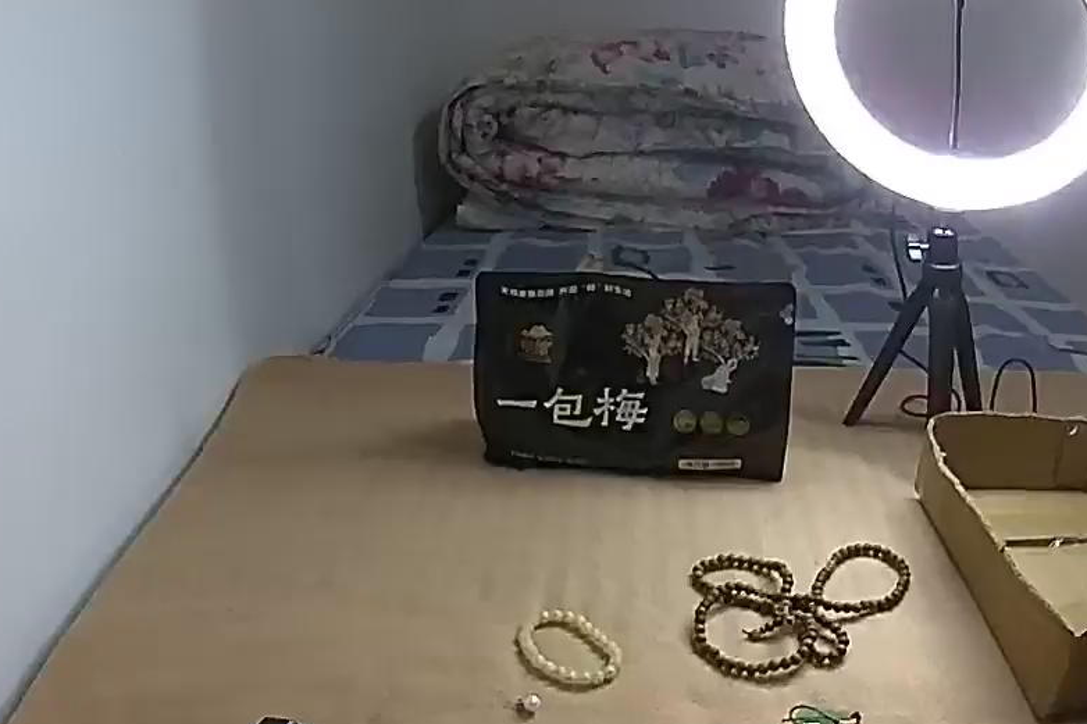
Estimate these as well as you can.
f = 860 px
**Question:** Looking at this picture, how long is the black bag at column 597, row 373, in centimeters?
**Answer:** 23.5 cm.

